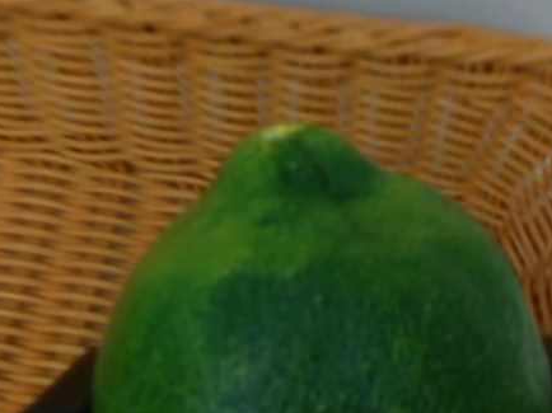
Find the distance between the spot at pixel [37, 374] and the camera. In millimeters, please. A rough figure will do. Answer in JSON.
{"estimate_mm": 225}
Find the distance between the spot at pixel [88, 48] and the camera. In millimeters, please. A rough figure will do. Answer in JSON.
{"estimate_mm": 221}
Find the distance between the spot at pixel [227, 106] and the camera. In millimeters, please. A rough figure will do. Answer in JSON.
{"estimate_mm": 231}
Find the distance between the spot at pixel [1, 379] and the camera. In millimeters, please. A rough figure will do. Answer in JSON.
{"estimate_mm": 106}
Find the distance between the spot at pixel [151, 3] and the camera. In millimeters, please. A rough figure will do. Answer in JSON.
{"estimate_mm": 214}
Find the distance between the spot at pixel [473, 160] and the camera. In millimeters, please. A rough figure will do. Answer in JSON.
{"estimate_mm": 238}
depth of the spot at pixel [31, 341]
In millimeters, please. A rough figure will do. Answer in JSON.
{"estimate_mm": 230}
